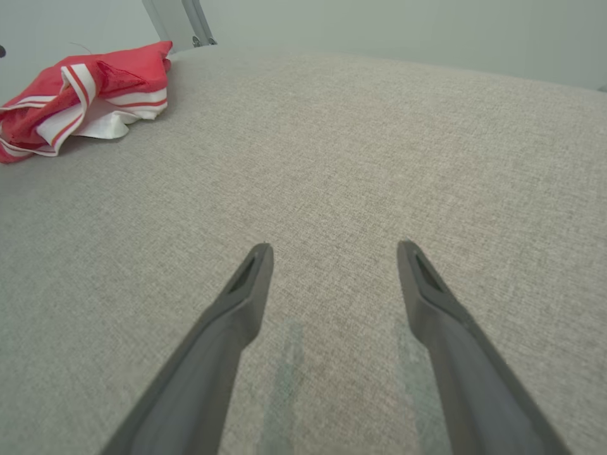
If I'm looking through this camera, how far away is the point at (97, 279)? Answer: 195 mm
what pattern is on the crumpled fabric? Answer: red and white stripes
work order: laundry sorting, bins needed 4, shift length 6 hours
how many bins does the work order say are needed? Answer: the work order says 4 bins are needed.
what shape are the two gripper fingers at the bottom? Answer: they're long and narrow, with rounded tips that lean in toward each other.
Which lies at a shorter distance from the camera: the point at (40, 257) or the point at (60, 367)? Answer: the point at (60, 367)
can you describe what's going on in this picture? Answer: a gripper with two dark grey fingers is pointed over a wide, mostly bare grey-beige surface. a crumpled red and white piece of fabric lies off to the upper left, and there's a pale wall along the back.
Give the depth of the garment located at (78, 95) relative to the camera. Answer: 270 mm
